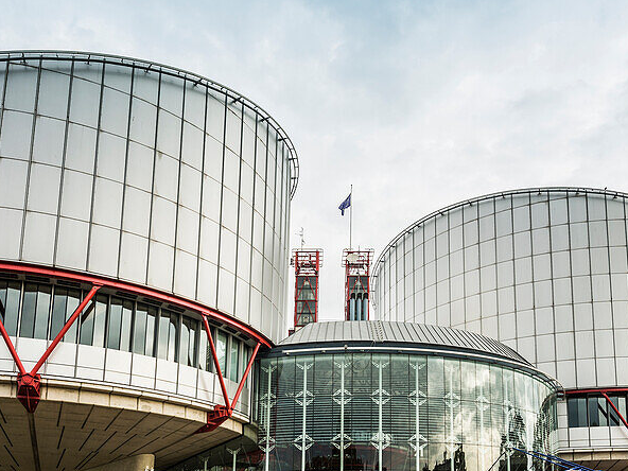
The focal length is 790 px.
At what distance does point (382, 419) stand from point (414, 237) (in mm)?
37500

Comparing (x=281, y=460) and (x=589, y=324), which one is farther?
(x=589, y=324)

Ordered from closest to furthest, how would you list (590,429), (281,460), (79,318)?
(79,318) < (281,460) < (590,429)

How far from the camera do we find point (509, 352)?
54.9 m

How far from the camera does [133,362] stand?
3280cm

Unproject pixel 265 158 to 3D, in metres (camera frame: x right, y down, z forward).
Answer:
(-2.64, -4.19, 43.26)

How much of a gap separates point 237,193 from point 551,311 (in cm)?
3080

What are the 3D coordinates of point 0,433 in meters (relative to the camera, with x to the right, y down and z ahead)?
(-13.51, 8.54, 33.60)

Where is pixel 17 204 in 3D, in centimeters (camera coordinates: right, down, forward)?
(-1186, -124, 3155)

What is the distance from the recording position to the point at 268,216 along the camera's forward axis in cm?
4318

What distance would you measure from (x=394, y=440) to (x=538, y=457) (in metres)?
9.67

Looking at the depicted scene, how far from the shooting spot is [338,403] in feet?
128

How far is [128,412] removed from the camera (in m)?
32.8

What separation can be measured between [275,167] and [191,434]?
15.9m

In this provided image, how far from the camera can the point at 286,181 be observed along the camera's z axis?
155 feet

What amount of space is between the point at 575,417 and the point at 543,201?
56.1 ft

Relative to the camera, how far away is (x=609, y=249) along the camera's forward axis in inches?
2331

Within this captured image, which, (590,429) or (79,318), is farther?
(590,429)

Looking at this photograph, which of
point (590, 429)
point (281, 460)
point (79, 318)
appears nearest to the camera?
point (79, 318)

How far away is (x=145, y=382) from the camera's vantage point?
33015 mm

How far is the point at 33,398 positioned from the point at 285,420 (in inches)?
538

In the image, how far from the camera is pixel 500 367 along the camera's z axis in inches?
1648

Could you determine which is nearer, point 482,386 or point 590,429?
point 482,386
